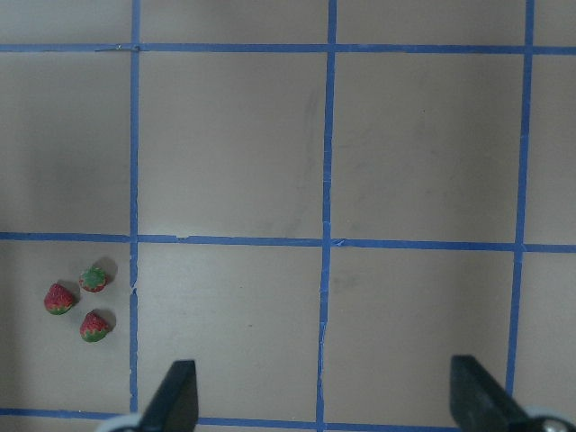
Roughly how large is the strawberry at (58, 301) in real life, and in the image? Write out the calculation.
True size ≈ 3.4 cm
Endpoints: (48, 291), (67, 310)
Size in pixels = sqrt((67 - 48)^2 + (310 - 291)^2) = 27 px
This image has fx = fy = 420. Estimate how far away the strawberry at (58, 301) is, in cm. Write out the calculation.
Distance from the camera = focal length * true size / size in pixels = 420 * 3.4 / 27 = 52.9 cm
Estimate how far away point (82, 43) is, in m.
0.520
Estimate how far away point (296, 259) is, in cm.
52.8
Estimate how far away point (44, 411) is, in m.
0.552
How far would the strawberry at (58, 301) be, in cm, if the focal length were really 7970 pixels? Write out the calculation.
Distance from the camera = focal length * true size / size in pixels = 7970 * 3.4 / 27 = 1003.6 cm
